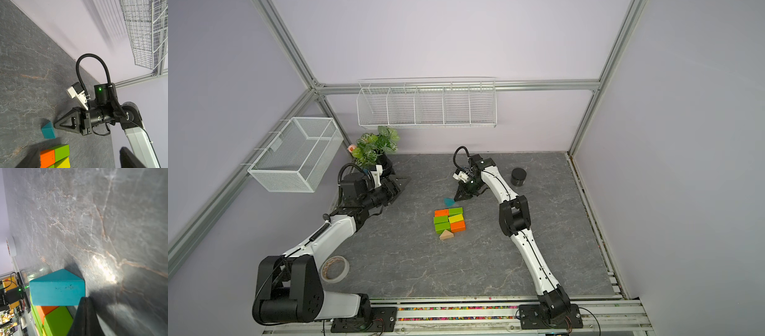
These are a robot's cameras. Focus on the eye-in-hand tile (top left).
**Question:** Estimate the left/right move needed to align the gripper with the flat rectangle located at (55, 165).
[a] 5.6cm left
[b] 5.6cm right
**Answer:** a

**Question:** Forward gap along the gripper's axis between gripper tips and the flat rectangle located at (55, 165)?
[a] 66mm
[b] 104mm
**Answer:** b

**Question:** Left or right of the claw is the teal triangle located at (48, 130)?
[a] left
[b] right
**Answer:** a

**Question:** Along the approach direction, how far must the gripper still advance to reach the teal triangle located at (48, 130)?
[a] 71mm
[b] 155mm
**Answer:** b

